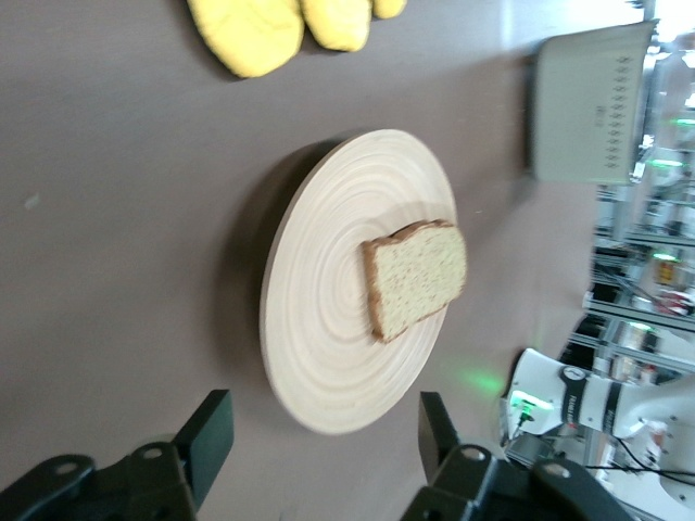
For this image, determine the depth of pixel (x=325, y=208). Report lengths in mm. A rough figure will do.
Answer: 361
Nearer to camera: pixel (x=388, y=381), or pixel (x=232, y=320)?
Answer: pixel (x=232, y=320)
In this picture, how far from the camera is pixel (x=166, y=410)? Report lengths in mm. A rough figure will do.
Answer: 313
